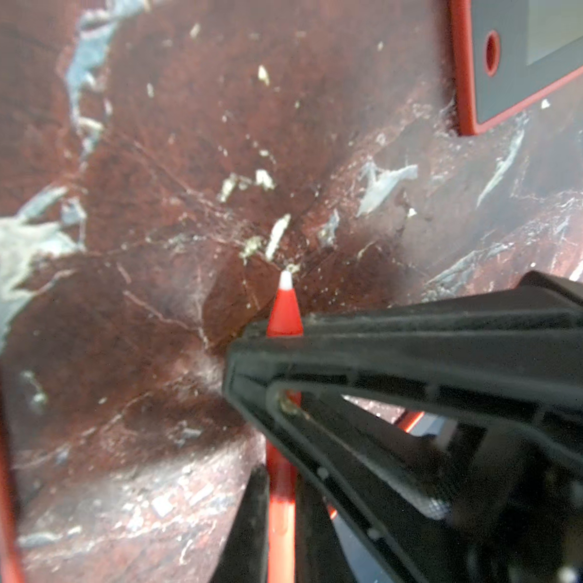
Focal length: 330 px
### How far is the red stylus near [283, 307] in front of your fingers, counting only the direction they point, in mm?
8 millimetres

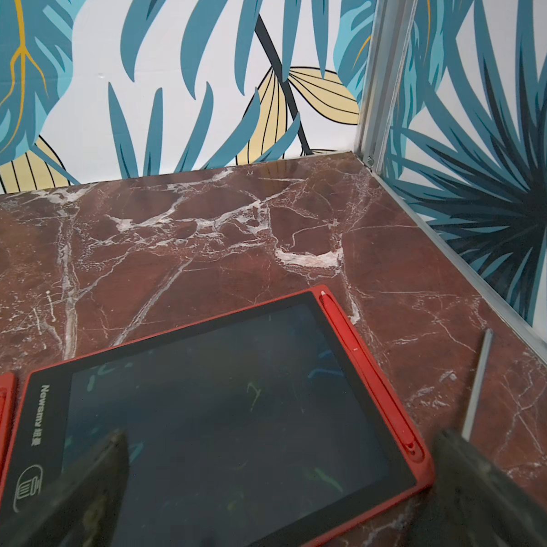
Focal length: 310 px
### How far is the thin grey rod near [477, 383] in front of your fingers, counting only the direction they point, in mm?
86 millimetres

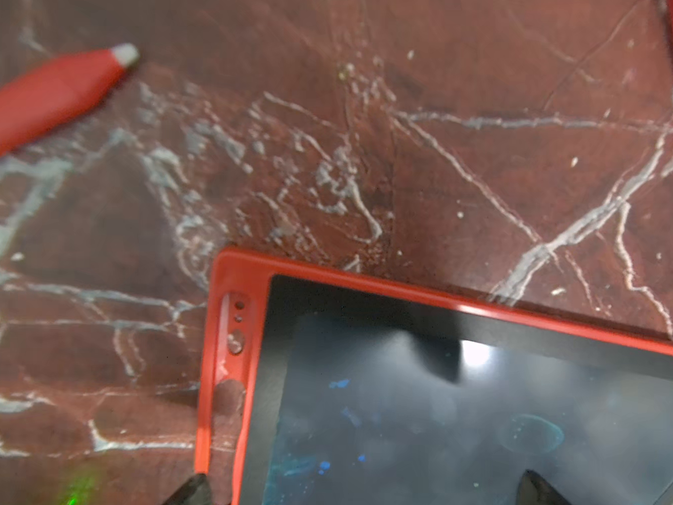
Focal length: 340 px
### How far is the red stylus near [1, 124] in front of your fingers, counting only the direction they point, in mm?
17 millimetres

